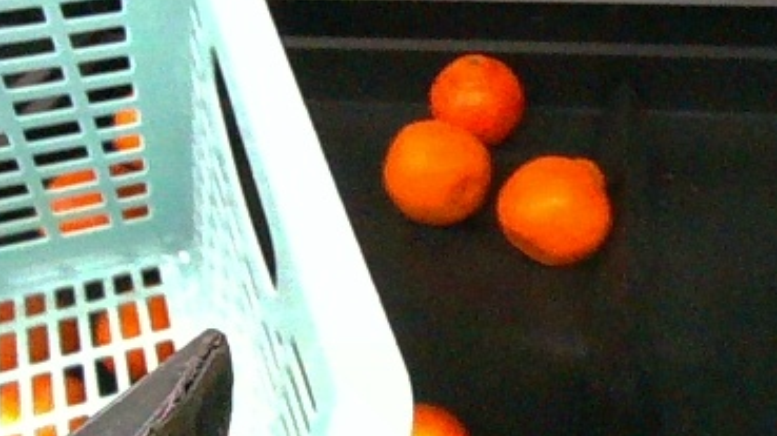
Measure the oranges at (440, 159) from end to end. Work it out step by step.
Physical size ≈ 9.2 cm
Edge pixels: (424, 225), (450, 122)
Apparent size = √((450 - 424)² + (225 - 122)²) = 106 px
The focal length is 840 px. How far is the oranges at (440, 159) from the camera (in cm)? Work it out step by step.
Depth = focal length · physical size / apparent size = 840 · 9.2 / 106 = 72.9 cm
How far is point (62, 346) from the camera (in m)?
0.39
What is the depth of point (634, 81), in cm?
86.7
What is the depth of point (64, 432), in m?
0.36
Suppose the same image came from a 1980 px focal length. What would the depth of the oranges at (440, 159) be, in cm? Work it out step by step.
Depth = focal length · physical size / apparent size = 1980 · 9.2 / 106 = 171.8 cm
